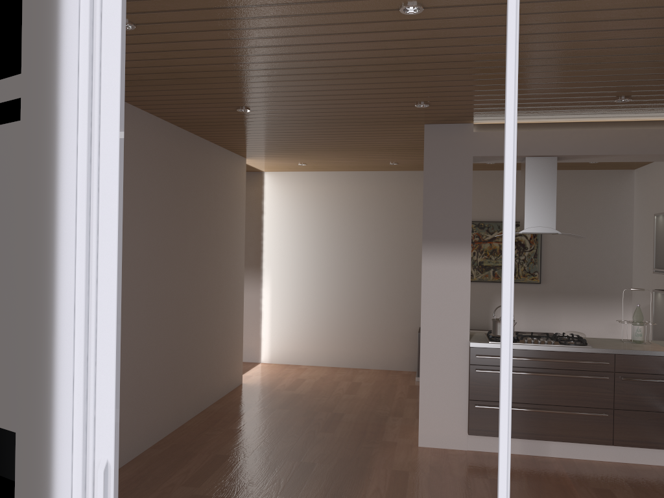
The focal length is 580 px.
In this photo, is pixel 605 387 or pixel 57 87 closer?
pixel 57 87

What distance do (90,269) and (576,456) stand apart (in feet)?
14.1

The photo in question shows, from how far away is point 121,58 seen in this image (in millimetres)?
1587

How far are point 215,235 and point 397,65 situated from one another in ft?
10.7

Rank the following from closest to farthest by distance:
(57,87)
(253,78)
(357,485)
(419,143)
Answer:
1. (57,87)
2. (253,78)
3. (357,485)
4. (419,143)

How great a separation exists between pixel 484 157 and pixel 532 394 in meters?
1.96

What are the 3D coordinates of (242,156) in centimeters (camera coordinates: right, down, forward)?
(-105, -108, 675)

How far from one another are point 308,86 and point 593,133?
239cm

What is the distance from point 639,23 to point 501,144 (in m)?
2.10

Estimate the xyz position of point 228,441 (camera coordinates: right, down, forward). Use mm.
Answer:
(-876, 1628, 4868)

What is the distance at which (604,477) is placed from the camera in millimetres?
4235

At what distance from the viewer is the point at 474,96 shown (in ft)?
12.8

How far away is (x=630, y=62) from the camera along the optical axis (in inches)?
124

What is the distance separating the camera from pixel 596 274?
288 inches

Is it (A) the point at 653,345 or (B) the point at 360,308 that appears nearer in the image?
(A) the point at 653,345

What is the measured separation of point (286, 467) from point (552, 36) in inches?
133

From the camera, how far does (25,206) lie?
160 centimetres

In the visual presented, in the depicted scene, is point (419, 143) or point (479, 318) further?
point (479, 318)

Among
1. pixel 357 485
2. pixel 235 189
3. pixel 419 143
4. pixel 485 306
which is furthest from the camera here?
pixel 485 306

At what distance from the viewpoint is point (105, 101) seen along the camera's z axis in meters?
1.59

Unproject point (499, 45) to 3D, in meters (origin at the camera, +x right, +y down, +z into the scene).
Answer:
(0.85, -1.03, 2.92)

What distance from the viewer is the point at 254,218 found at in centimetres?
814

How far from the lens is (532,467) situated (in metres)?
4.41
